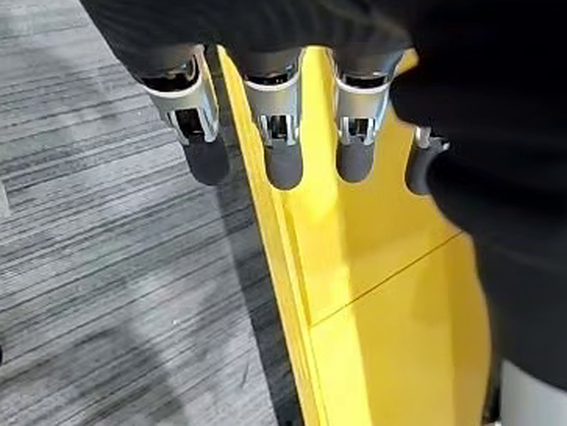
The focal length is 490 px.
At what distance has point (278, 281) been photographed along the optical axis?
1.949 feet

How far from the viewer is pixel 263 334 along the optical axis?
795 mm

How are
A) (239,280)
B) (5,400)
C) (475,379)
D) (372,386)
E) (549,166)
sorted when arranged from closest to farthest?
1. (549,166)
2. (5,400)
3. (372,386)
4. (239,280)
5. (475,379)

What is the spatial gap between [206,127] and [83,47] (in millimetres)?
526

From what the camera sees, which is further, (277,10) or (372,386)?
(372,386)

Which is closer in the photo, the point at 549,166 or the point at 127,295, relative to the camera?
the point at 549,166

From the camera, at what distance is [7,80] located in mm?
575

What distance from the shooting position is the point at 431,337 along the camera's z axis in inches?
29.23

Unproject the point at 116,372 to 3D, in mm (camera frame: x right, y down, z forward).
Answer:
(-227, 218, 655)

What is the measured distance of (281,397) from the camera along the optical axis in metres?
0.83

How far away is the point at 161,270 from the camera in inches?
26.98

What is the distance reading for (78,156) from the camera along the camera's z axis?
0.62 m

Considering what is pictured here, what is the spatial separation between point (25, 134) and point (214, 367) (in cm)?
40.6

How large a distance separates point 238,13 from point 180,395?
71.3 cm

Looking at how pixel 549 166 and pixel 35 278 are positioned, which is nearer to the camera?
pixel 549 166

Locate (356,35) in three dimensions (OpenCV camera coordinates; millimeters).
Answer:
(14, -32, 94)

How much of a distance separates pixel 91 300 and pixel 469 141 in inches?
25.43

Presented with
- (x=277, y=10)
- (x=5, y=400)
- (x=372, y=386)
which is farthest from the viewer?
(x=372, y=386)

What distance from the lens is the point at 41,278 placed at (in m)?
0.60

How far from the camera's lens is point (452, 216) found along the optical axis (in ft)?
0.21

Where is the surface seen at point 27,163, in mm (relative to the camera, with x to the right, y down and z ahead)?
(-290, -53, 588)

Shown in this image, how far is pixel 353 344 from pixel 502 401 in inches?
23.55

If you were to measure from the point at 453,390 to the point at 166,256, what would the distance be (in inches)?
21.08
